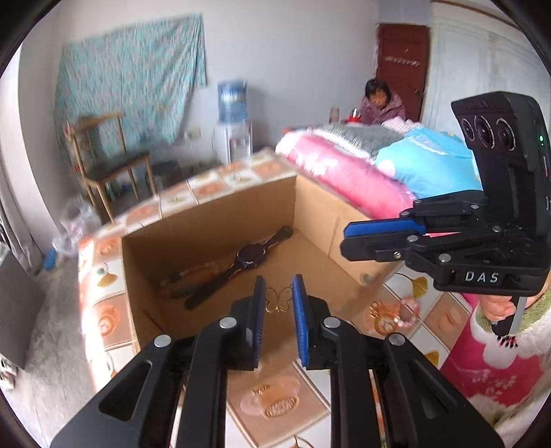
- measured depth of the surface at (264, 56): 1.5 m
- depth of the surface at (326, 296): 0.3 m
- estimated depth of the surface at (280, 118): 2.0 m
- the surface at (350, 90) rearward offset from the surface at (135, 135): 0.8 m
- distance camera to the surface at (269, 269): 0.3 m
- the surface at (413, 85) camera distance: 1.7 m
